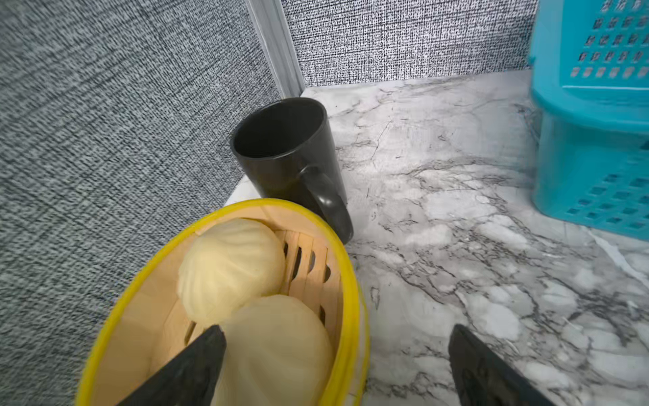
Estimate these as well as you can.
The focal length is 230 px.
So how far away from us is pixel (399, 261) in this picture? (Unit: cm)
Maybe 18.6 cm.
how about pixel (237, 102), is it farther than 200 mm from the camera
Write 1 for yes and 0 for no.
1
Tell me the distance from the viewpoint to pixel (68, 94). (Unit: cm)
I'd estimate 20.8 cm.
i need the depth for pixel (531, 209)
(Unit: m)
Estimated at 0.186 m.
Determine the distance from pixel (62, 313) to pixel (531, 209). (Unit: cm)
42.7 cm
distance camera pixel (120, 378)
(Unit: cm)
It's roughly 12.5 cm from the lens.
